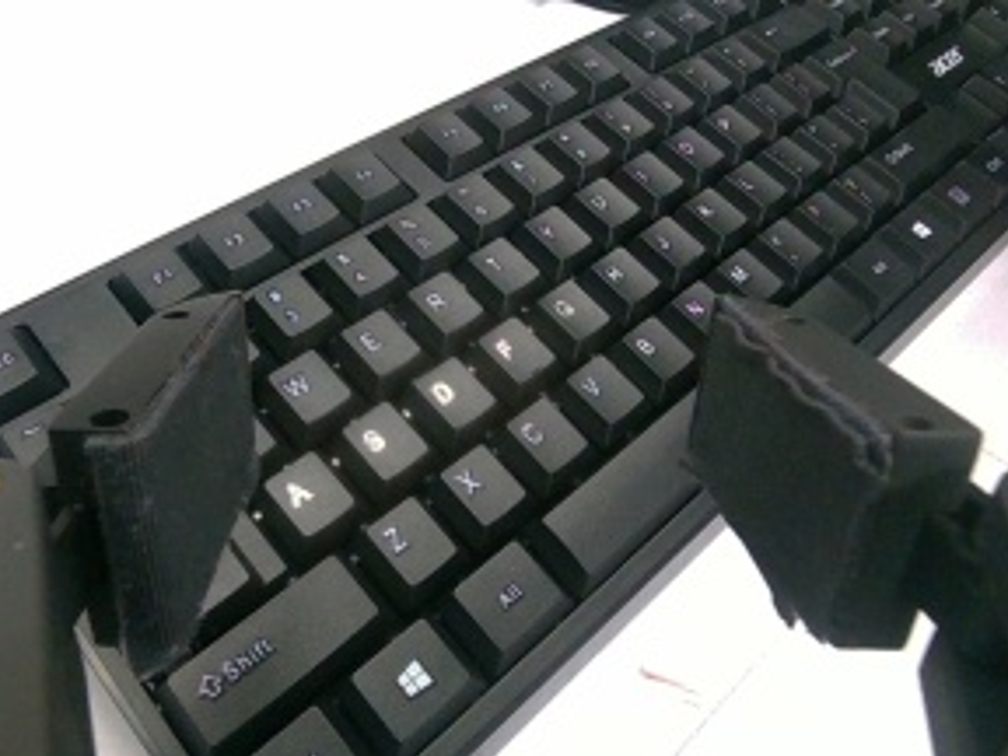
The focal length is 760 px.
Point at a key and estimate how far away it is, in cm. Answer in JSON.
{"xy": [239, 687], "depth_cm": 12.7}
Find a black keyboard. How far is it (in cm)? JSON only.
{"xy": [792, 155], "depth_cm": 21.5}
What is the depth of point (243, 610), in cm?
13.7
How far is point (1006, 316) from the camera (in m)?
0.225
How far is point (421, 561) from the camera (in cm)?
14.2
